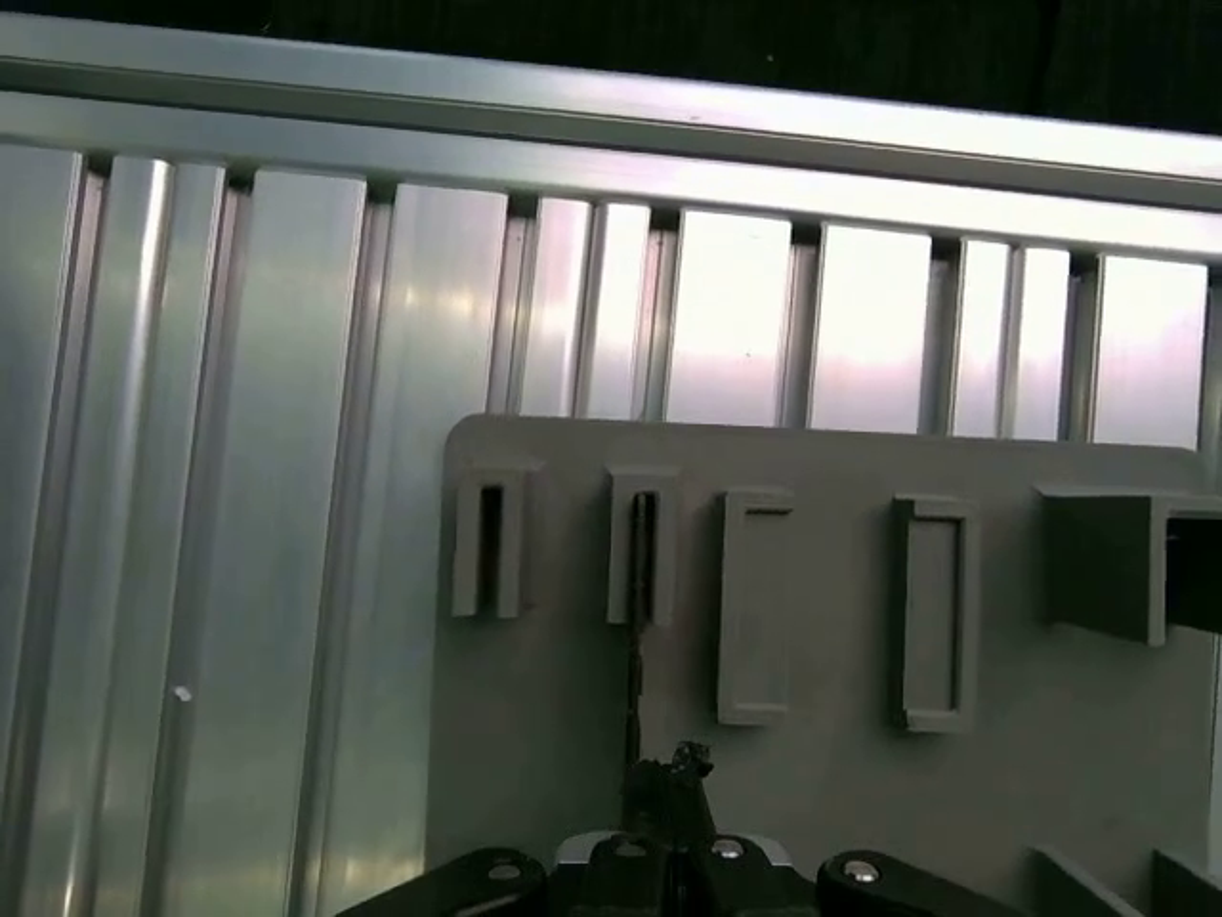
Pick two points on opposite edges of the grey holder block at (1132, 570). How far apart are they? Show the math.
Actual size ≈ 3.3 cm
Edges: (1132, 491), (1132, 639)
Size in the image = 639 - 491 = 148 px
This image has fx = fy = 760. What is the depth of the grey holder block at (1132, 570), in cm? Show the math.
Depth = focal length · actual size / size in the image = 760 · 3.3 / 148 = 16.9 cm
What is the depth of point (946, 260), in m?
0.212
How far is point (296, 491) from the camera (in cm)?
20.3
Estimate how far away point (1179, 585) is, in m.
0.194
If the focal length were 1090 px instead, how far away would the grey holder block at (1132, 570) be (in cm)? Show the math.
Depth = focal length · actual size / size in the image = 1090 · 3.3 / 148 = 24.3 cm
